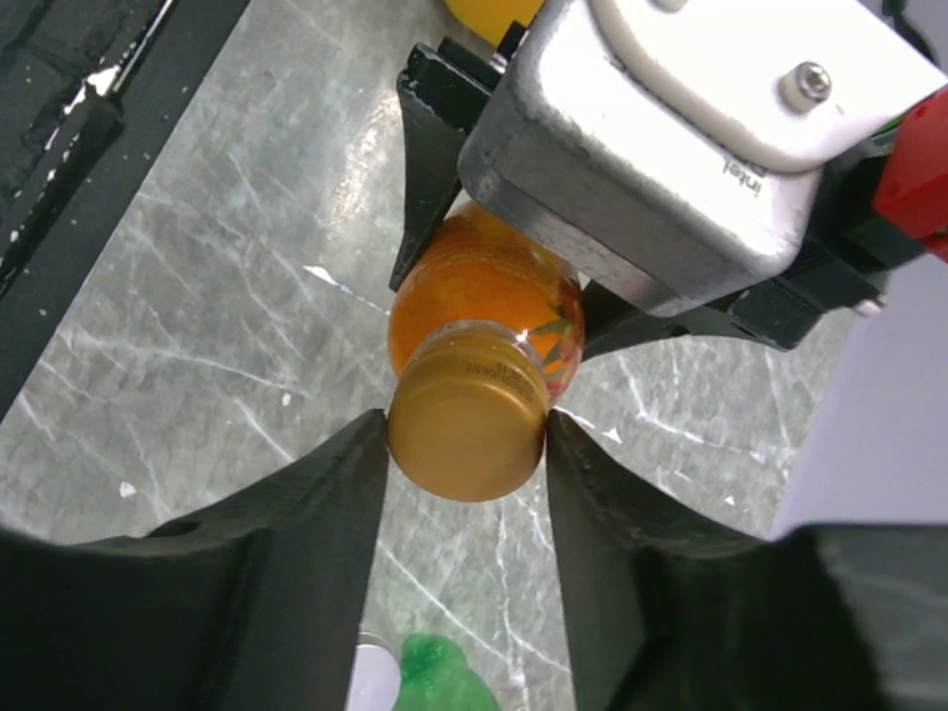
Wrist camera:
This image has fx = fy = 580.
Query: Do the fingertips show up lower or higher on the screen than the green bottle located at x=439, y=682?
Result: Higher.
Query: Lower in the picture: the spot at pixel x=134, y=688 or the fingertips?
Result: The spot at pixel x=134, y=688.
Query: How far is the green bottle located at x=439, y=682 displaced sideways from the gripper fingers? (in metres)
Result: 0.027 m to the left.
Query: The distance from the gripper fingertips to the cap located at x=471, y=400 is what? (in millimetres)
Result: 15 mm.
